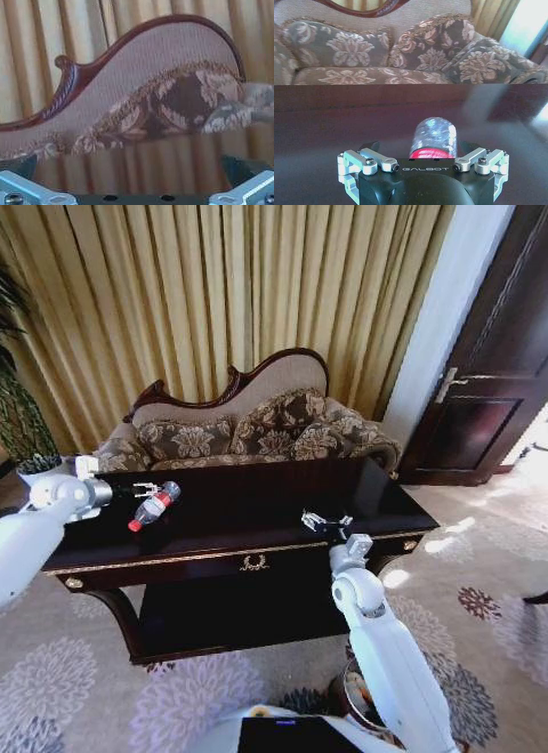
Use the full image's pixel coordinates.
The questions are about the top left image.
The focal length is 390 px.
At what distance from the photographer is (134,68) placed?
66.81 inches

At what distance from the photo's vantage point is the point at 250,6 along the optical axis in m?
2.343

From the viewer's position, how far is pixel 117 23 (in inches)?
88.68

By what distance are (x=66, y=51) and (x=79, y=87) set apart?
1.695 feet

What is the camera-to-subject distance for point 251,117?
1.102 meters

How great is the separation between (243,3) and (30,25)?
50.09 inches

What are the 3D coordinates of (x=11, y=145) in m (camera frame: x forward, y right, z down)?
(1.636, -0.533, 0.185)

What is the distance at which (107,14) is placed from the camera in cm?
222.8

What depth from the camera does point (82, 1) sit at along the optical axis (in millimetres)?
2154

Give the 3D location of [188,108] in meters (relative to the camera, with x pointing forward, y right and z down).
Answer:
(1.480, 0.190, 0.020)

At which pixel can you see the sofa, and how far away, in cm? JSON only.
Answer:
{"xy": [125, 94], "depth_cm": 167.1}

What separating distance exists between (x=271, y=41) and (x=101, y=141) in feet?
4.616

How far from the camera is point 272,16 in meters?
2.360

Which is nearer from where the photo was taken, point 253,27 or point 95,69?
point 95,69

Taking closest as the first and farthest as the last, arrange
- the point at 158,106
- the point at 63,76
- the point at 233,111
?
the point at 233,111, the point at 158,106, the point at 63,76

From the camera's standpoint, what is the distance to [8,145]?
5.369 feet

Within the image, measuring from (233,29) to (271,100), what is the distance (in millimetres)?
1079

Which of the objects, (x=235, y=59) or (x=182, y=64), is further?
(x=235, y=59)
